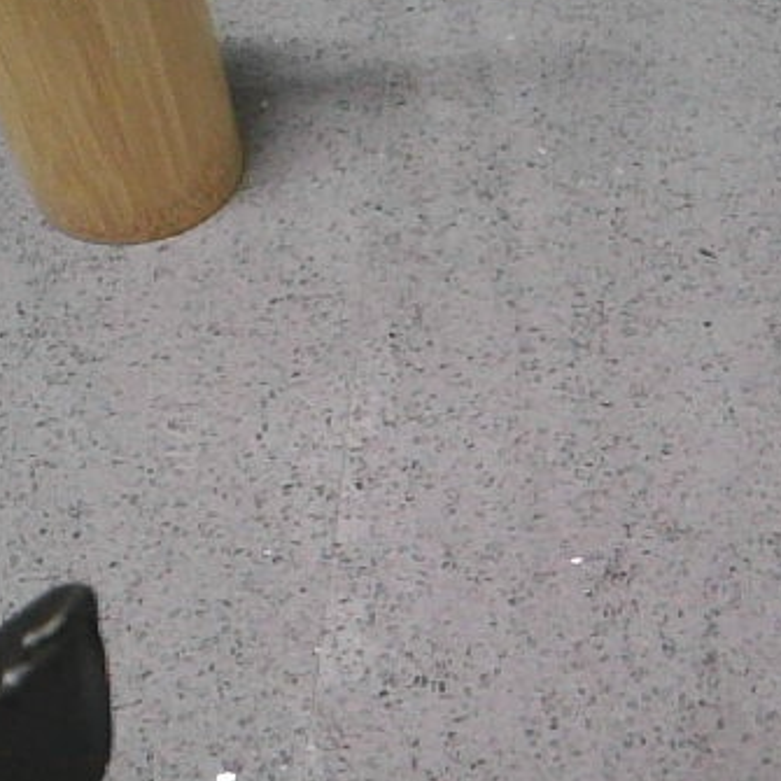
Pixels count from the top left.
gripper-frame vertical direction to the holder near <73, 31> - up
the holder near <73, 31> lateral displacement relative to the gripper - 12.9 centimeters to the left
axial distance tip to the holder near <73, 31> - 25.7 centimeters
